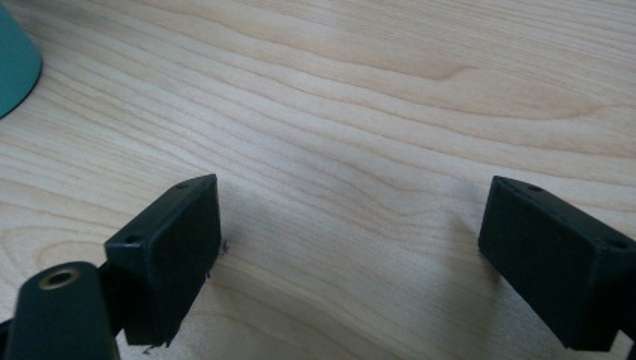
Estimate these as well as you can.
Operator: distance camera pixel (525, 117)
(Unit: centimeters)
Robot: 12.3 cm
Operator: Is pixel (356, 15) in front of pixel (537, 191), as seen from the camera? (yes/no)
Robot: no
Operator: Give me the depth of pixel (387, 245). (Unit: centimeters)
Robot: 10.2 cm
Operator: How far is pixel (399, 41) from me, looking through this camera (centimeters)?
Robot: 14.3 cm
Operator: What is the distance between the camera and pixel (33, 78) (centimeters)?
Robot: 13.2 cm
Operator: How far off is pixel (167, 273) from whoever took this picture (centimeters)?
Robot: 6.4 cm
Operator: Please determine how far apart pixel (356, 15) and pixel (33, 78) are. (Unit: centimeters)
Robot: 14.0 cm
